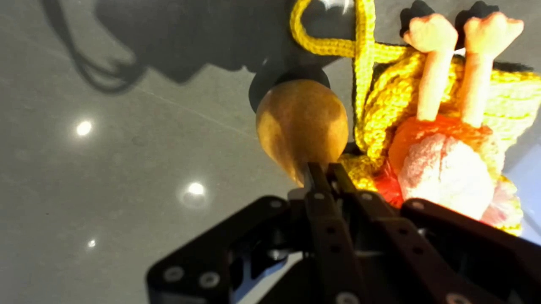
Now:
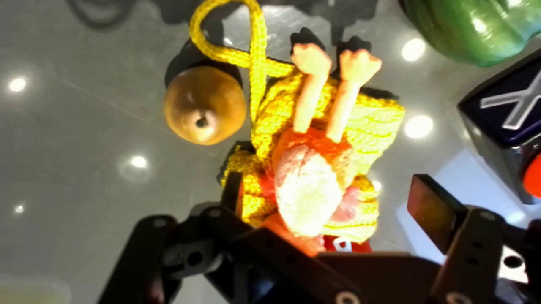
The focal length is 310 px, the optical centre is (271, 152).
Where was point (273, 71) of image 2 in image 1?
[382, 57]
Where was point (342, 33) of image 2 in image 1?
[462, 0]
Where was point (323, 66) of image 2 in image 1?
[449, 39]
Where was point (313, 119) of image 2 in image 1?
[441, 103]
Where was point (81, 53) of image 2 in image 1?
[177, 66]
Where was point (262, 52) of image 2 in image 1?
[370, 35]
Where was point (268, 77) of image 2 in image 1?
[375, 65]
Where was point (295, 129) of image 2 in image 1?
[420, 117]
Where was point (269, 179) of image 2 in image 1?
[392, 180]
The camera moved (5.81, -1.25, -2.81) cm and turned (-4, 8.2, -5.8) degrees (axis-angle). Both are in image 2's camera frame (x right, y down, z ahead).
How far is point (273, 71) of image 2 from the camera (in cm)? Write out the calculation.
Match in image 1: (382, 57)
Lens distortion: small
Corrected for the turn = (382, 57) rotated by (4, -8.2, 5.8) degrees = (346, 47)
Shift in x = 346 - 273 = 73 px
Pixels from centre = 346 - 271 = 75 px
Depth = (focal length · move right - pixels from centre · move ahead) / shift = (310 · 5.81 - 75 · (-2.81)) / 73 = (1801.1 - (-210.75)) / 73 = 2011.85 / 73 = 27.6 cm
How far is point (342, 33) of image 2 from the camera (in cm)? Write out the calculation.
Match in image 1: (462, 0)
Lens distortion: small
Corrected for the turn = (462, 0) rotated by (4, -8.2, 5.8) degrees = (425, 3)
Shift in x = 425 - 342 = 83 px
Pixels from centre = 425 - 271 = 154 px
Depth = (focal length · move right - pixels from centre · move ahead) / shift = (310 · 5.81 - 154 · (-2.81)) / 83 = (1801.1 - (-432.74)) / 83 = 2233.84 / 83 = 26.9 cm
